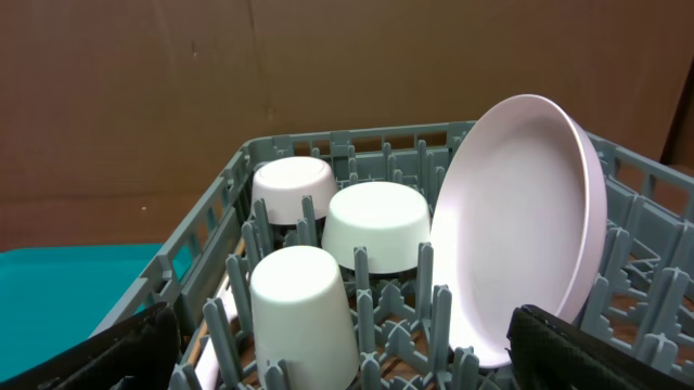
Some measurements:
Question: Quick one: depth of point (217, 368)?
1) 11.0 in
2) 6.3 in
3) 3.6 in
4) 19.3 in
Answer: 1) 11.0 in

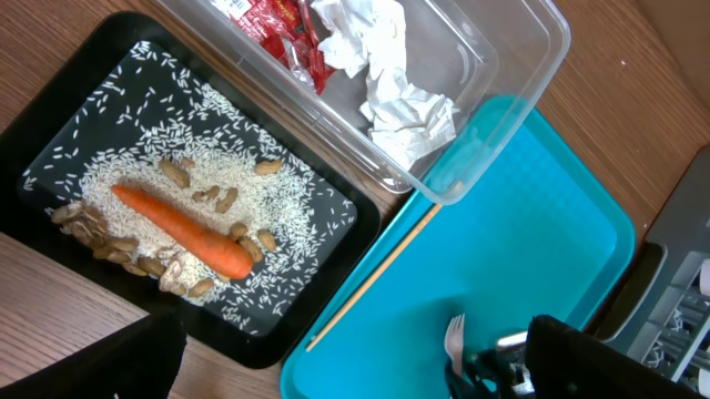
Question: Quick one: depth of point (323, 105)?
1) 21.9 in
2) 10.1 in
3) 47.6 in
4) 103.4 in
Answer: 2) 10.1 in

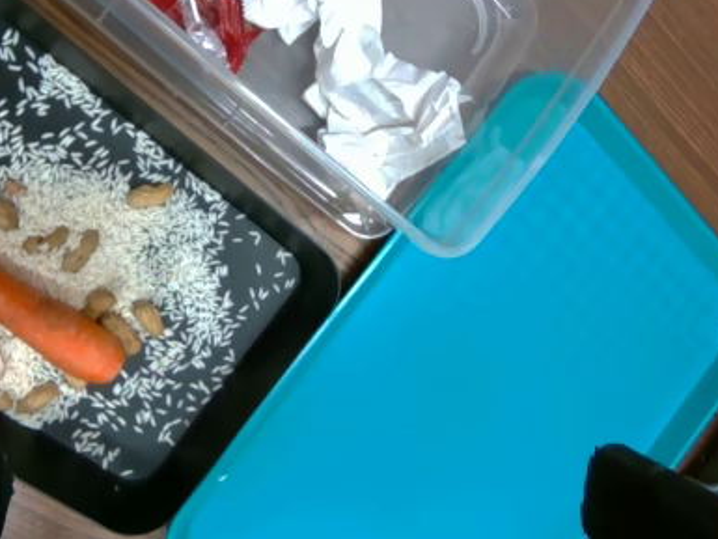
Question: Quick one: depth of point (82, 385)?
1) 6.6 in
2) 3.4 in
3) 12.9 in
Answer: 3) 12.9 in

